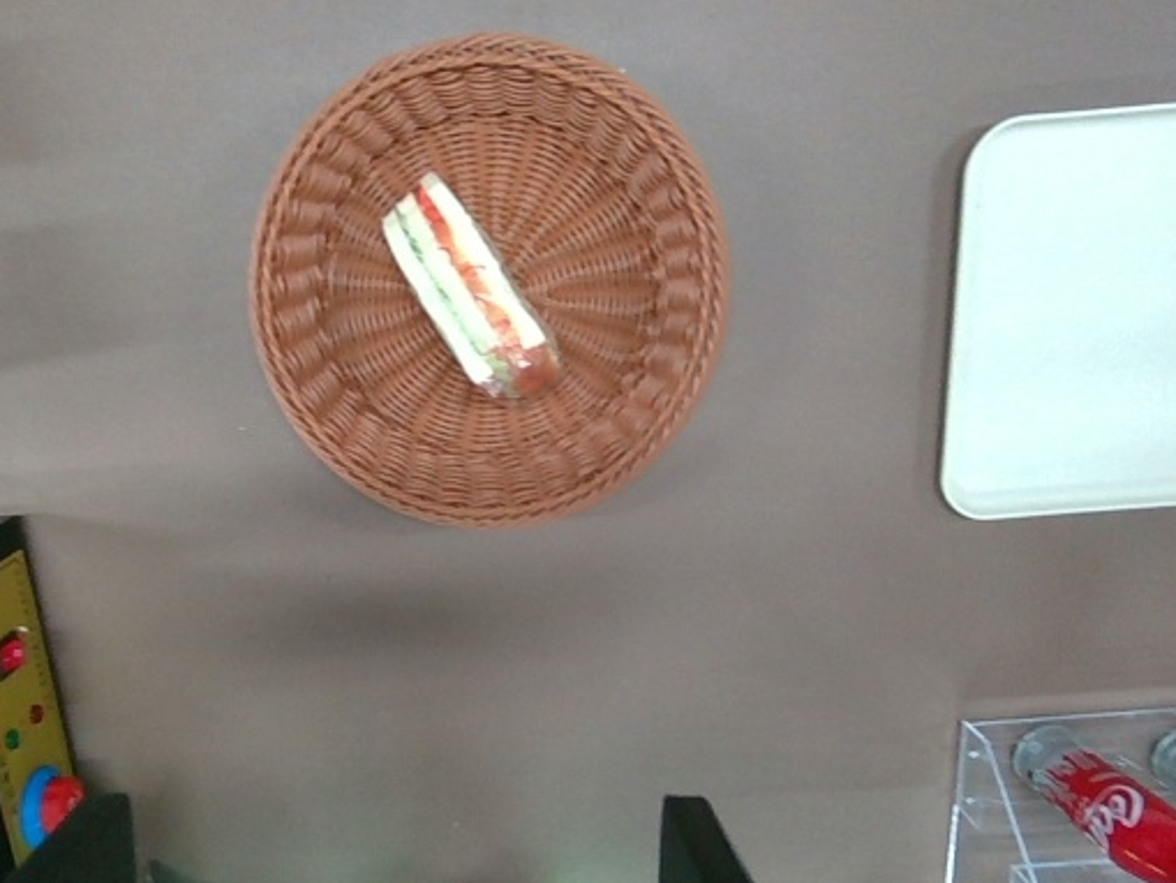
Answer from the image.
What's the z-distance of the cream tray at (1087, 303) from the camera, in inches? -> About 23.5 inches.
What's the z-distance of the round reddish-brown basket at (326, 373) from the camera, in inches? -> About 23.3 inches.
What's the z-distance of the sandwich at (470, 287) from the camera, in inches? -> About 20.5 inches.
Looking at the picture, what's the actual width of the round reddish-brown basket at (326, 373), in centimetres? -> Looks like 29.2 centimetres.
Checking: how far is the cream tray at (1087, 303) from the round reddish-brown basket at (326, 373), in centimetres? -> Somewhere around 51.0 centimetres.
